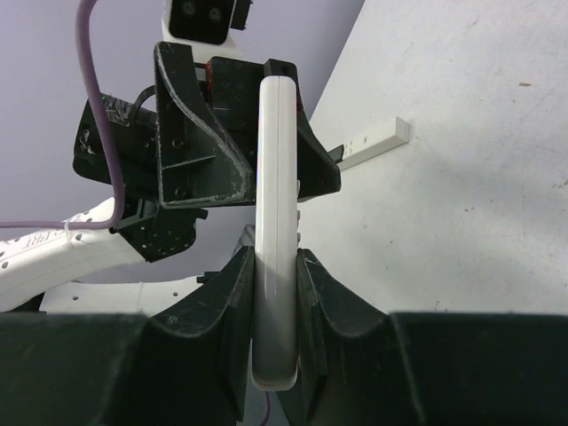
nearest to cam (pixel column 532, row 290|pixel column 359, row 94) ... Pixel column 532, row 290
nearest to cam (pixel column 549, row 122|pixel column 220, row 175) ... Pixel column 220, row 175
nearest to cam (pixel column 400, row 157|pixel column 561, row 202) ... Pixel column 561, row 202
